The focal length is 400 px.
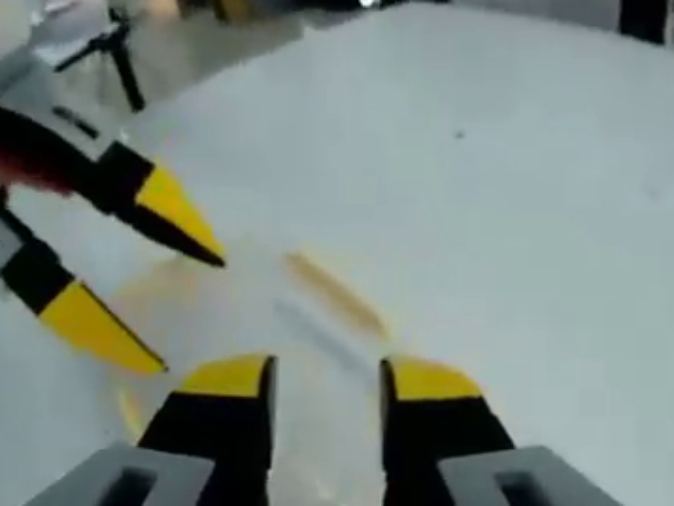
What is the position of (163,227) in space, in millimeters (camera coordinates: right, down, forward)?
(-72, -9, 155)

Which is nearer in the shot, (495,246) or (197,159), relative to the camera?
(495,246)

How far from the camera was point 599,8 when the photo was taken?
0.644 metres

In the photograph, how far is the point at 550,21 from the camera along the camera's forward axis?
2.187ft

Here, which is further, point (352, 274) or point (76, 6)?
point (76, 6)

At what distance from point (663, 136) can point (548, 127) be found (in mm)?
152

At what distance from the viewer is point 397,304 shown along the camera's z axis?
0.253m

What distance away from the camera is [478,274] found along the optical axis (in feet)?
0.846

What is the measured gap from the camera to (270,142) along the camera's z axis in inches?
16.84

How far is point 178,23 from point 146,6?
1.754 ft

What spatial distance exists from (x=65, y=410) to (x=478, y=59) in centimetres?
65.7

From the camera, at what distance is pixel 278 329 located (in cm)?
25.2

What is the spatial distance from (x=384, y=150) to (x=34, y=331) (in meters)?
0.369

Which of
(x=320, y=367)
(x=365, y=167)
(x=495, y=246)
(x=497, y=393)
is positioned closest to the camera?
(x=497, y=393)

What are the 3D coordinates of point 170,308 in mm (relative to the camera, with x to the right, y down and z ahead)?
(-120, 44, 274)

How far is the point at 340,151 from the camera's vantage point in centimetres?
39.1

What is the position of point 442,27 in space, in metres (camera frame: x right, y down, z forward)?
(0.218, -0.441, 0.687)

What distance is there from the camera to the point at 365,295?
0.862ft

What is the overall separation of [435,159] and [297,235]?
0.149 meters

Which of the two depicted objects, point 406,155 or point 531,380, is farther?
point 406,155

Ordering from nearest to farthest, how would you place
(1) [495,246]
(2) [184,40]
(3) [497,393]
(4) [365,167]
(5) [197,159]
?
(3) [497,393], (1) [495,246], (4) [365,167], (5) [197,159], (2) [184,40]

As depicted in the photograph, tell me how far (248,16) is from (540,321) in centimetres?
515.7

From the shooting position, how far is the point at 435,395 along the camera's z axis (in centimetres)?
9.3
